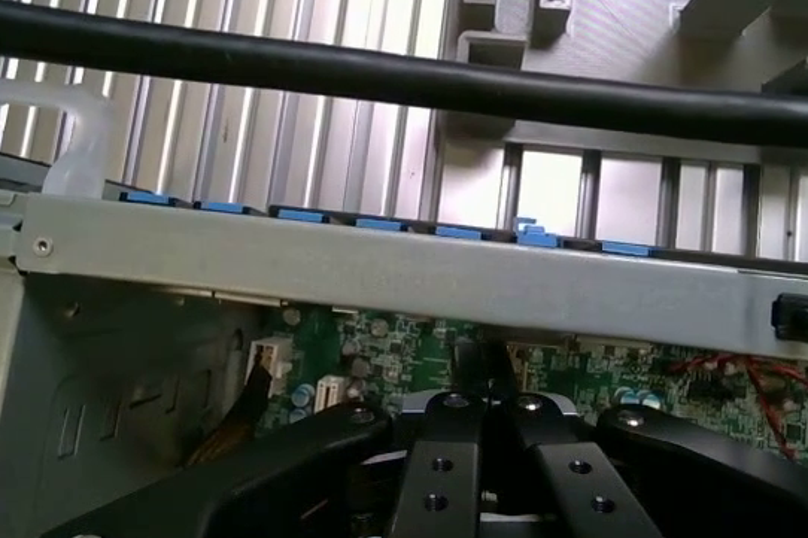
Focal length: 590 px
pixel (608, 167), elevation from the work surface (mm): 0
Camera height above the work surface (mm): 297
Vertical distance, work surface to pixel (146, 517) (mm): 222
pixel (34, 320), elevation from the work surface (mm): 167
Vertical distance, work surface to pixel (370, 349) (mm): 23
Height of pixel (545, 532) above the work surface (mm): 214
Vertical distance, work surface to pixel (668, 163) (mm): 0
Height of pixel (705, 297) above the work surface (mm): 174
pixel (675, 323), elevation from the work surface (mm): 174
